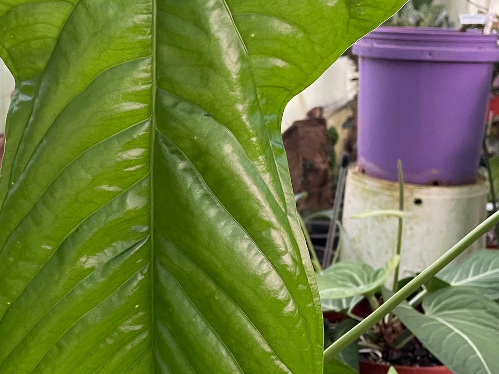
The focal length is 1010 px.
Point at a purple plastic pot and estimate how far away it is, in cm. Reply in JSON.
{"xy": [422, 102], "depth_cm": 177.7}
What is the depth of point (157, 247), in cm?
69.8
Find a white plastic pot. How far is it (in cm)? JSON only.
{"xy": [420, 220], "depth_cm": 178.5}
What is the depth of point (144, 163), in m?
0.70
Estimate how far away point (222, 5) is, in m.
0.71
